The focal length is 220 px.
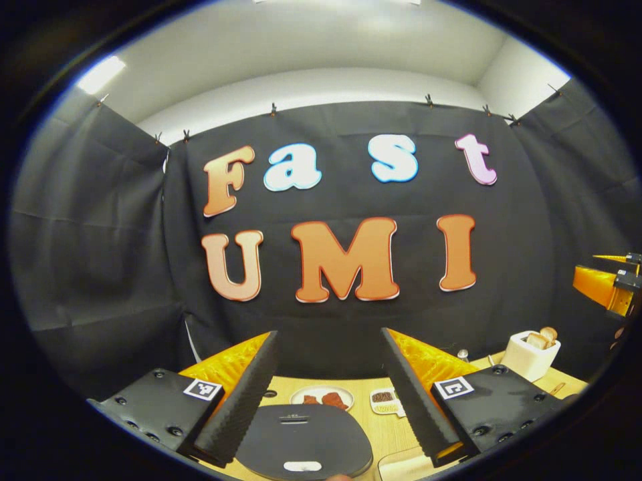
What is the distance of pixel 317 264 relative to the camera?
718mm

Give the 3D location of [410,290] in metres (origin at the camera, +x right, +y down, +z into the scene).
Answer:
(0.303, 0.194, 0.659)

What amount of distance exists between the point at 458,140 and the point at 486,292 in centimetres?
68.4

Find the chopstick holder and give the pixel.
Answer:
(529, 355)

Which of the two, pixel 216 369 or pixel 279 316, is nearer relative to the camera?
pixel 216 369

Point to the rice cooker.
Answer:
(303, 441)

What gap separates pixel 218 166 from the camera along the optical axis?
2.884 ft

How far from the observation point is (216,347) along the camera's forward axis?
91.0cm

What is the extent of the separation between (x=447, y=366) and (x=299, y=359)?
2.683ft

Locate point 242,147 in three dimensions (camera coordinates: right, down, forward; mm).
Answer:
(-366, -485, 857)

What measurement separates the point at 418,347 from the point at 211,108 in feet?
4.968

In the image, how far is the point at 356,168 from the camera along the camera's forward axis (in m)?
0.724

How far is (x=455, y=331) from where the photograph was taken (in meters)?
0.586

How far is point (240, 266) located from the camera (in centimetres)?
81.8

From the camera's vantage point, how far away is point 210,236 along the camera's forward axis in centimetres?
86.0

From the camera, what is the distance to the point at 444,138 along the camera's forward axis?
661mm

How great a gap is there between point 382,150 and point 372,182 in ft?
0.508

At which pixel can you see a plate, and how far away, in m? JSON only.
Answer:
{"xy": [322, 398], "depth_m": 0.544}

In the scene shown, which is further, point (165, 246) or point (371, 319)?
point (165, 246)

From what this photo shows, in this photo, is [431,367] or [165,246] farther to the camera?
[165,246]
